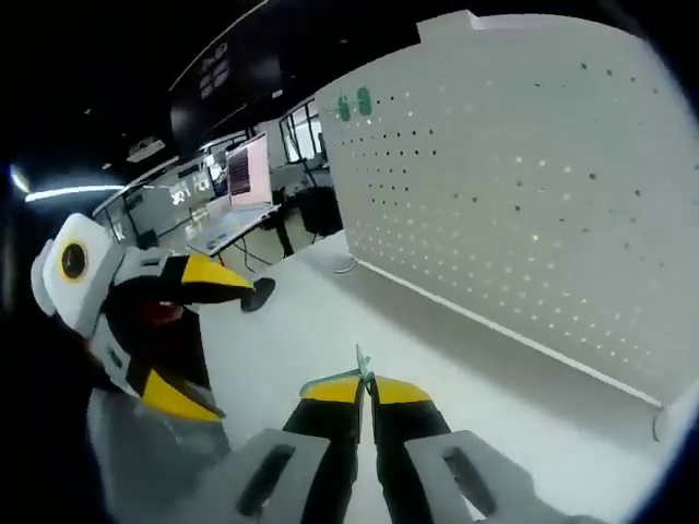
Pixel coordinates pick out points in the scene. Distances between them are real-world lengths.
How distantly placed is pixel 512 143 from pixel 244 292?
0.820 ft

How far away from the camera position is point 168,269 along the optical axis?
11.5 centimetres

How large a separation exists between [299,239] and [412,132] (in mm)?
2740

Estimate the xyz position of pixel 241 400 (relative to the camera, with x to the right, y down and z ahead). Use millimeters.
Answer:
(-172, 187, 254)

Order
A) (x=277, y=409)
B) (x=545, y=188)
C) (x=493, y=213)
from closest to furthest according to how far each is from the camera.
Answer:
1. (x=545, y=188)
2. (x=493, y=213)
3. (x=277, y=409)

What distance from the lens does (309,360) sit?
30.6cm

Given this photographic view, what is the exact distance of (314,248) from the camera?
24.54 inches

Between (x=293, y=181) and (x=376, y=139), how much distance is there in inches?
190.36

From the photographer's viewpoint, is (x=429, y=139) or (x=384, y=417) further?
(x=429, y=139)

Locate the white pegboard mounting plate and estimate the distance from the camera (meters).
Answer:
[524, 186], 0.173 meters

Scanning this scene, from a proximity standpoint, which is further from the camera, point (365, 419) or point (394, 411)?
point (365, 419)

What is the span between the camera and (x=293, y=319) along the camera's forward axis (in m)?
0.391

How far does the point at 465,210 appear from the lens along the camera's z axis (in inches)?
9.63

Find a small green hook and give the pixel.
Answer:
[360, 364]

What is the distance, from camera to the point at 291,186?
460.0cm

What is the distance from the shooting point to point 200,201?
4319 mm

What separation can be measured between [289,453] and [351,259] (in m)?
0.489

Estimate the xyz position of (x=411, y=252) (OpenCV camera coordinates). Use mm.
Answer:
(75, -24, 358)

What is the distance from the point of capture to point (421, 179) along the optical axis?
0.901ft

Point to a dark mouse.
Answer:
(259, 293)
